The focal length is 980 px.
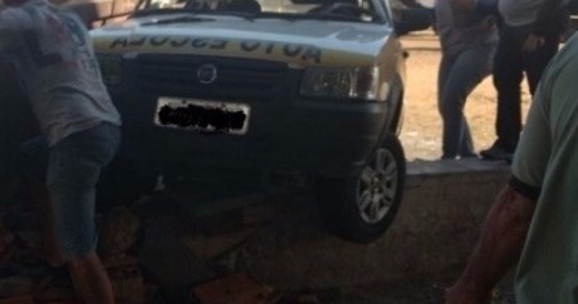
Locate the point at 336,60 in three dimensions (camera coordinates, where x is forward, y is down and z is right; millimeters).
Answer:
(5157, -482, 248)

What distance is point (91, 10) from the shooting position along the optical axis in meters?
6.53

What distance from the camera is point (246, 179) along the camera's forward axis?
17.2 feet

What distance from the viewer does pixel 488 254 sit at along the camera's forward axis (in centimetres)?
203

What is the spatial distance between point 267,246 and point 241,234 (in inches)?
8.5

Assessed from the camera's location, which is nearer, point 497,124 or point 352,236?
point 352,236

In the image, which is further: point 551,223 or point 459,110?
point 459,110

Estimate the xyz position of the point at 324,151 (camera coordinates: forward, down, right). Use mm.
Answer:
(5099, -4, 181)

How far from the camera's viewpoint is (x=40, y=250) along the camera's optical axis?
5039mm

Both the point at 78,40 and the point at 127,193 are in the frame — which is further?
the point at 127,193

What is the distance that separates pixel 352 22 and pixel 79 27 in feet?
7.19

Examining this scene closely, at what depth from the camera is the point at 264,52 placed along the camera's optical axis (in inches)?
204

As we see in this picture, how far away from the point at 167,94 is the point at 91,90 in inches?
36.6

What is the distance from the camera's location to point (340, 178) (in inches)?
208

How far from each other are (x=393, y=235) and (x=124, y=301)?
6.47ft

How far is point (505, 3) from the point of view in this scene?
21.6 ft

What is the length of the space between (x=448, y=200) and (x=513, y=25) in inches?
48.5

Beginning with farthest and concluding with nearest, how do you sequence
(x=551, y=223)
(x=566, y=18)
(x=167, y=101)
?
1. (x=566, y=18)
2. (x=167, y=101)
3. (x=551, y=223)

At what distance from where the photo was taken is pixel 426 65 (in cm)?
1995

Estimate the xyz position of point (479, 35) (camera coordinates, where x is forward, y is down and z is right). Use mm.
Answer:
(7016, -821, 1336)

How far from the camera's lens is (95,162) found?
4.30 meters

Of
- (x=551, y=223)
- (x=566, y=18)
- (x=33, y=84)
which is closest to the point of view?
(x=551, y=223)

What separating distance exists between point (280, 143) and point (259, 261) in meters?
1.11
